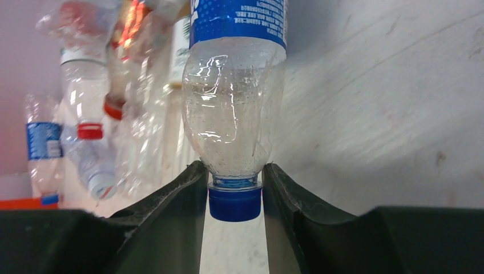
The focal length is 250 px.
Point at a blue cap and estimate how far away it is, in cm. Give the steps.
Position in the image: (236, 204)
Endpoints: (209, 205), (260, 204)
Size in the image = sqrt((260 - 209)^2 + (205 - 204)^2) = 51 px
Physical size ≈ 2.6 cm
Depth = focal length * physical size / size in the image = 250 * 2.6 / 51 = 12.7 cm
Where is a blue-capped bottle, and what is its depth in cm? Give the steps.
Position in the image: (234, 68)
Endpoints: (184, 105), (278, 112)
Size in the image = sqrt((278 - 184)^2 + (112 - 105)^2) = 94 px
Physical size ≈ 4.8 cm
Depth = focal length * physical size / size in the image = 250 * 4.8 / 94 = 12.8 cm
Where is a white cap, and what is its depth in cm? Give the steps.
Position in the image: (101, 185)
Endpoints: (102, 173), (102, 199)
Size in the image = 199 - 173 = 26 px
Physical size ≈ 3.4 cm
Depth = focal length * physical size / size in the image = 250 * 3.4 / 26 = 32.7 cm
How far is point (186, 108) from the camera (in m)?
0.13
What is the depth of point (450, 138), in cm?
11.8
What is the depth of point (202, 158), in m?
0.13
